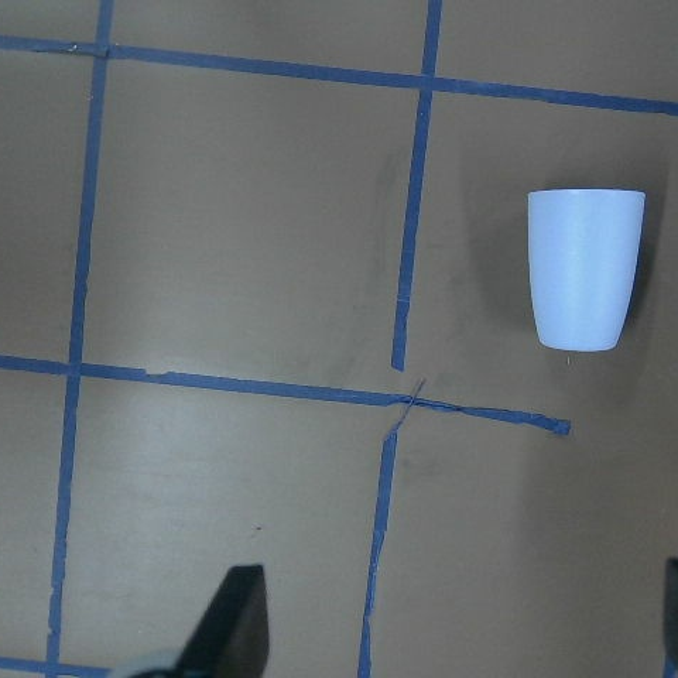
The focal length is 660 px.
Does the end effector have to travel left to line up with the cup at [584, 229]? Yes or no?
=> No.
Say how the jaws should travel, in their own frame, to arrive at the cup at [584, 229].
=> Right: 96 mm, up: 102 mm, forward: 274 mm.
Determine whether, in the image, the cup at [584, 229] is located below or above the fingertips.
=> Above.
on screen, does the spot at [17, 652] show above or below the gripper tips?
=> Below.
